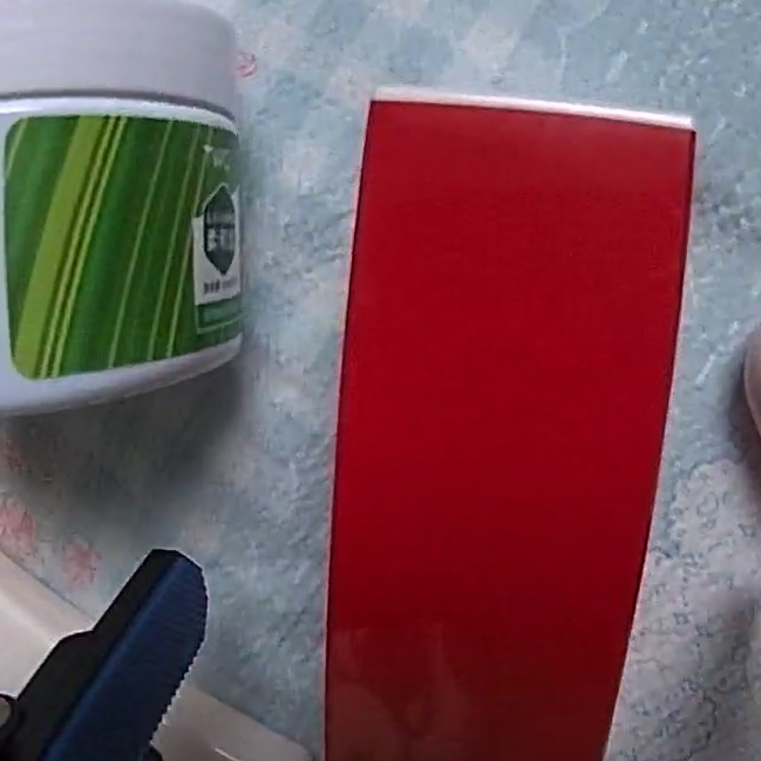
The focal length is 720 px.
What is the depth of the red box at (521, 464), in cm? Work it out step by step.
Actual span ≈ 4.1 cm
Edge pixels: (335, 444), (658, 479)
Apparent span = √((658 - 335)² + (479 - 444)²) = 325 px
Distance = focal length · actual span / apparent span = 720 · 4.1 / 325 = 9.1 cm
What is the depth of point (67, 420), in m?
0.136
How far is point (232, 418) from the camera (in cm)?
13.2
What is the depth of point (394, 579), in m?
0.090
